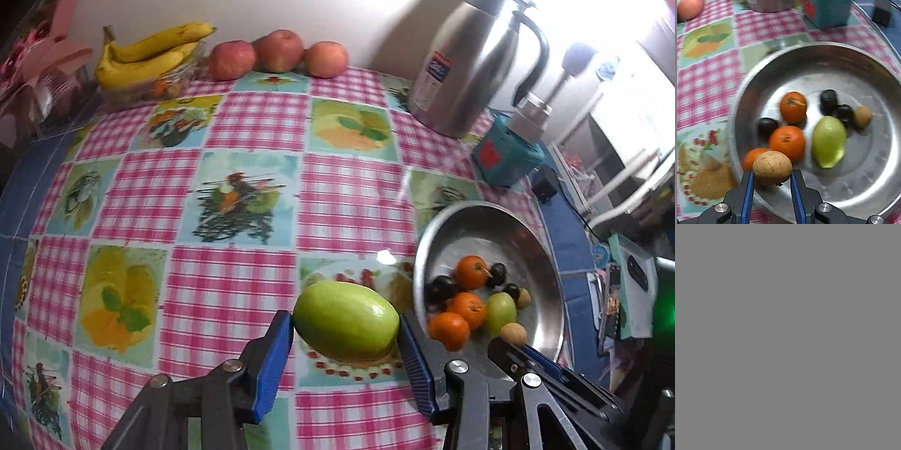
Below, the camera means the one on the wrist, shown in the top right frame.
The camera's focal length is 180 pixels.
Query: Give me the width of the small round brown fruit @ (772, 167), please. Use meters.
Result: About 0.03m
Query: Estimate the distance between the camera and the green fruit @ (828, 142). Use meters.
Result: About 0.16m
